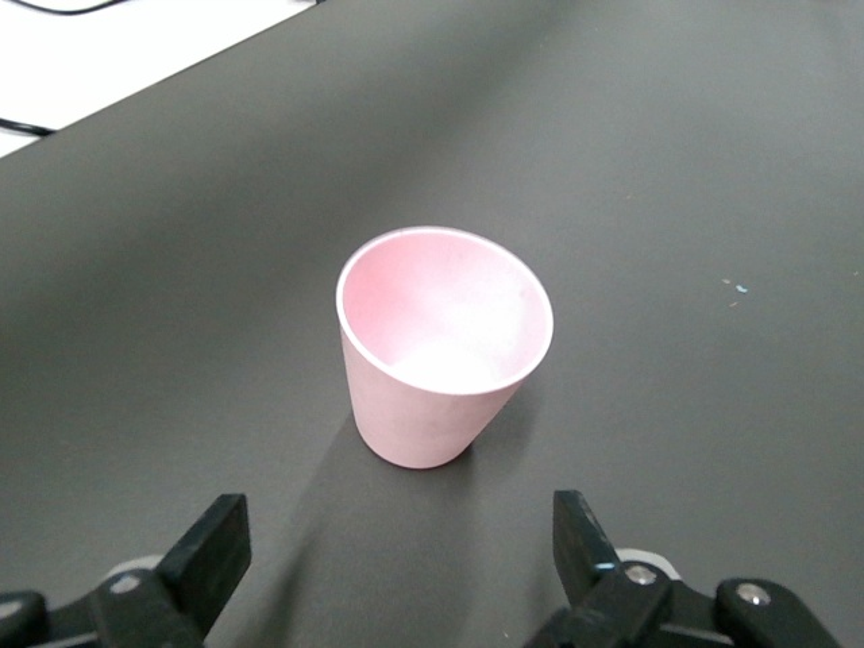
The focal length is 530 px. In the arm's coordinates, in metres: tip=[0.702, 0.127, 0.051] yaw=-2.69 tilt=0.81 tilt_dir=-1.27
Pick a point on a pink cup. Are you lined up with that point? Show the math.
Pink cup: at (446, 317)
Spot straight below the gripper: (392, 570)
Error right in the picture ≈ 0.016 m
Error up in the picture ≈ 0.095 m
Picture right, in the arm's axes = (cos(yaw), sin(yaw)) = (cos(-2.69), sin(-2.69)) = (-0.900, -0.436)
Picture up, in the arm's axes = (-sin(yaw), cos(yaw)) = (0.436, -0.900)
Move = error right * picture right + error up * picture up = 0.016 * (-0.900, -0.436) + 0.095 * (0.436, -0.900) = (0.027, -0.092) m
New position = tip + move = (0.702, 0.127) + (0.027, -0.092) = (0.729, 0.035) m
Distance to move = sqrt(0.027^2 + (-0.092)^2) = 0.096 m
Lined up (within 0.02 m)? 0.096 >= 0.02, so no
